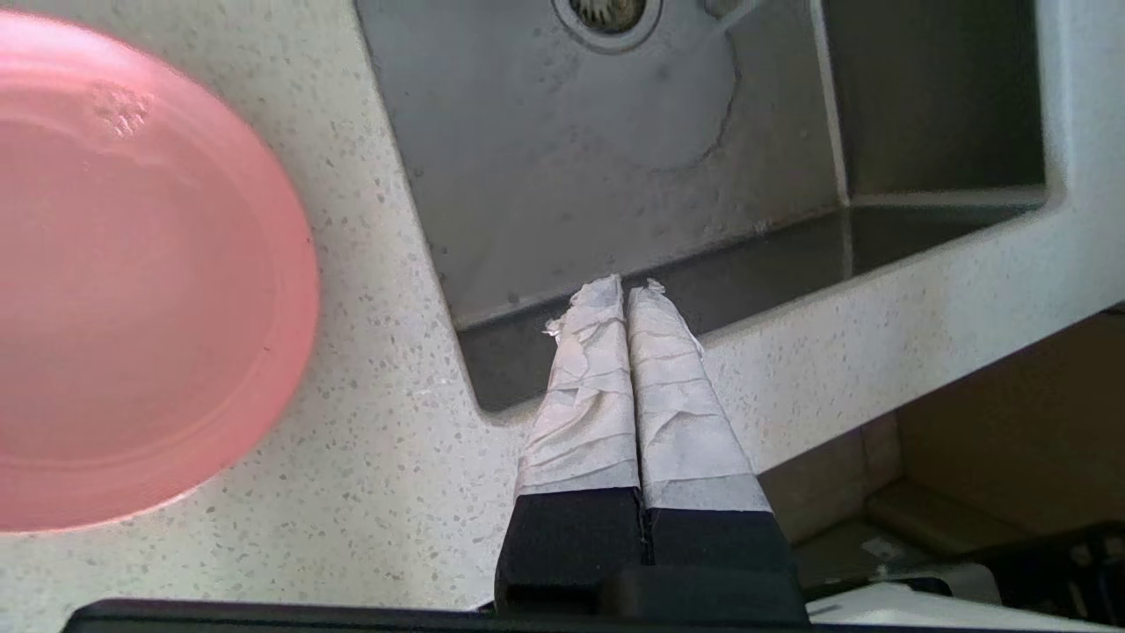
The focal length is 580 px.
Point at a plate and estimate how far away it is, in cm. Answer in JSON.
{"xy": [131, 280], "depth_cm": 24.6}
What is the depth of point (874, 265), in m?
0.41
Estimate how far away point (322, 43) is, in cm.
26.7
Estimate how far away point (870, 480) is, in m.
1.45
